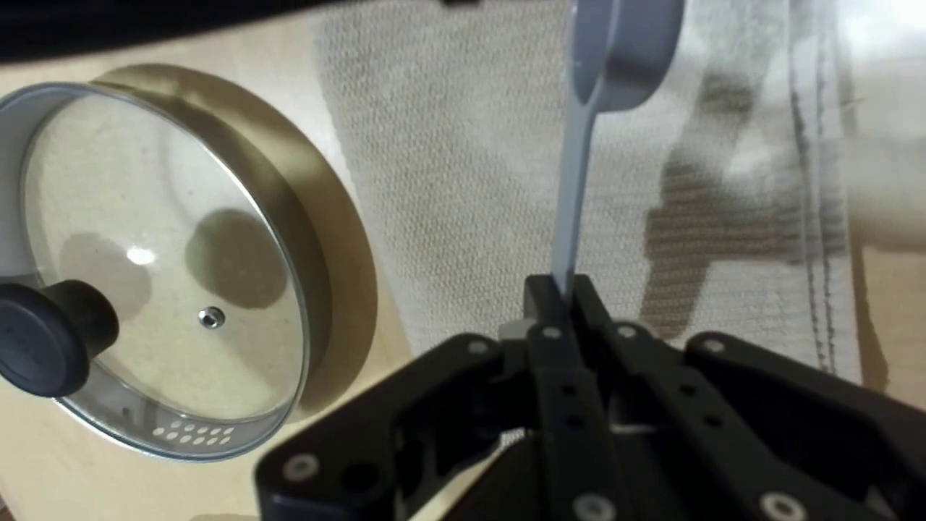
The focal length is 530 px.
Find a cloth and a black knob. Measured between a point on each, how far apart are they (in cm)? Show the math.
Cloth: at (712, 250), depth: about 20.5 cm
Black knob: at (59, 320), depth: about 21.1 cm
Gap in the image plane: about 25.7 cm
Depth gap = 21.1 - 20.5 = 0.6 cm
Straight-line distance = sqrt(gap in the image plane^2 + depth gap^2) = sqrt(25.7^2 + 0.6^2) = 25.7 cm
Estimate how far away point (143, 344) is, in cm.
31.5
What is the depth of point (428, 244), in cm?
23.2
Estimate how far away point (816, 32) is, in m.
0.174
